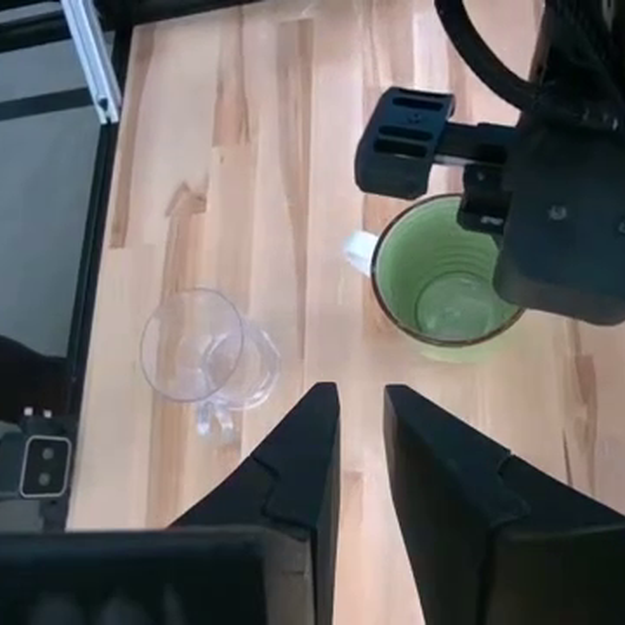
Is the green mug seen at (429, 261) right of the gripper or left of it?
right
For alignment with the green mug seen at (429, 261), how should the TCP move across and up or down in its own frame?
2.3 in right and 1.5 in down
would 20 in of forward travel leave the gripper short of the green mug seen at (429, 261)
nope
